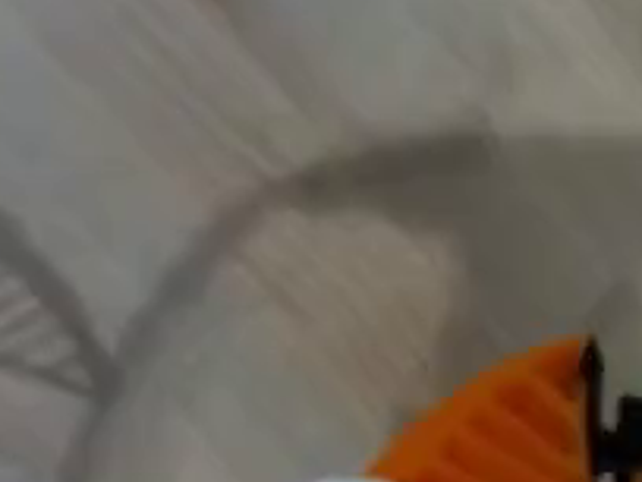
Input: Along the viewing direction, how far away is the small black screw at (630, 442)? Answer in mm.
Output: That's 173mm.
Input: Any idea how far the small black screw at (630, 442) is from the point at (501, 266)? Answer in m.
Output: They're about 0.196m apart.
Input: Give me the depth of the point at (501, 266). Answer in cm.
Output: I'd say 36.7cm.
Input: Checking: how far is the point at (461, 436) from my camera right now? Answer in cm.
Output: Around 17.2cm.
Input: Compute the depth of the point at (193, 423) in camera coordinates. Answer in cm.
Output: Depth: 37.7cm.
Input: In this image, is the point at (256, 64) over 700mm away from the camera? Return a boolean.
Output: False
